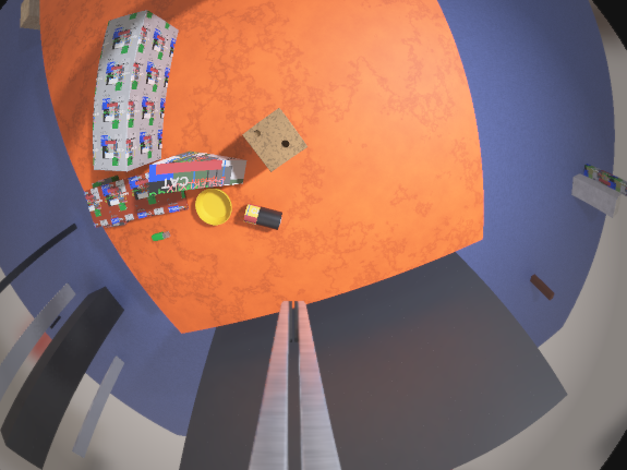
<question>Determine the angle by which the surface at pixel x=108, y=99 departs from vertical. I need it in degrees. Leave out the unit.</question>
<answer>90</answer>
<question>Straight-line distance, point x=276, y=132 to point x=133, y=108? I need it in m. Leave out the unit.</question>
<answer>0.213</answer>
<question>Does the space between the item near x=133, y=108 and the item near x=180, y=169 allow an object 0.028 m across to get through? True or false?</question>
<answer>True</answer>
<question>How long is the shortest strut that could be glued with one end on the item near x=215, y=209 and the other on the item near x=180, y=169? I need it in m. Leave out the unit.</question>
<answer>0.011</answer>
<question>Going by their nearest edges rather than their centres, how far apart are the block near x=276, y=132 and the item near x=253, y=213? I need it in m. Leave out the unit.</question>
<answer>0.075</answer>
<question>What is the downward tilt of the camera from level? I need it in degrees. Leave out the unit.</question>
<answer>63</answer>
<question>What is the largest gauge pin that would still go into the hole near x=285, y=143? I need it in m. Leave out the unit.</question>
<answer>0.011</answer>
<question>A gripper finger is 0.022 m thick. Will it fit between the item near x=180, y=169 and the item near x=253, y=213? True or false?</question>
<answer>True</answer>
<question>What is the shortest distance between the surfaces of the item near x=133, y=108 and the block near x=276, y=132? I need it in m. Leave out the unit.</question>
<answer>0.166</answer>
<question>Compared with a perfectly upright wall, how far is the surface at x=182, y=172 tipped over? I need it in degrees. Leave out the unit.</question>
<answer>39</answer>
